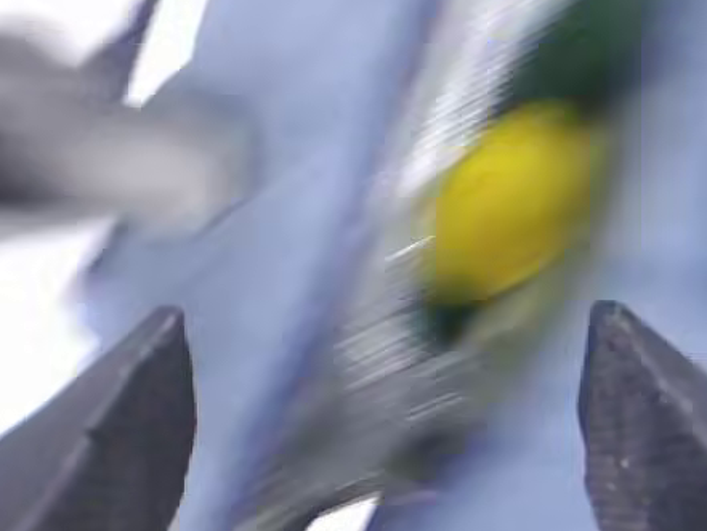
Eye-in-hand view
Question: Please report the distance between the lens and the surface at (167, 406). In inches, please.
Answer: roughly 4.3 inches

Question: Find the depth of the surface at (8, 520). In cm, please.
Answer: roughly 7.2 centimeters

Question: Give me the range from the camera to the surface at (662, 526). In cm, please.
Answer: roughly 9.3 centimeters

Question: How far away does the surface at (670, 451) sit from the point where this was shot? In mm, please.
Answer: roughly 90 millimeters

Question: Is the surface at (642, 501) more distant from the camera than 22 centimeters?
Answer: no

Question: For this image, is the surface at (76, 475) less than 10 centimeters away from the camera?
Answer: yes

